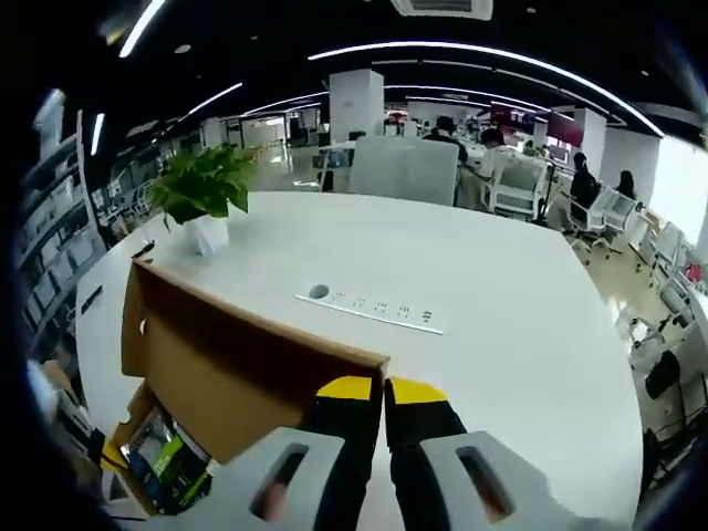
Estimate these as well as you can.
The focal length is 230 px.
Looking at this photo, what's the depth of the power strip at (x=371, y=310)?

16 in.

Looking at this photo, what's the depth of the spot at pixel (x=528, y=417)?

9 in.

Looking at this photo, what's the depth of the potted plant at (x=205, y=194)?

19 in.

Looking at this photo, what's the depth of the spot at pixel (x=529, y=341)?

13 in.

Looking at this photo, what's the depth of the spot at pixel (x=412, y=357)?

13 in.

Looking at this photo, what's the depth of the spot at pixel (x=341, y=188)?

138 in.

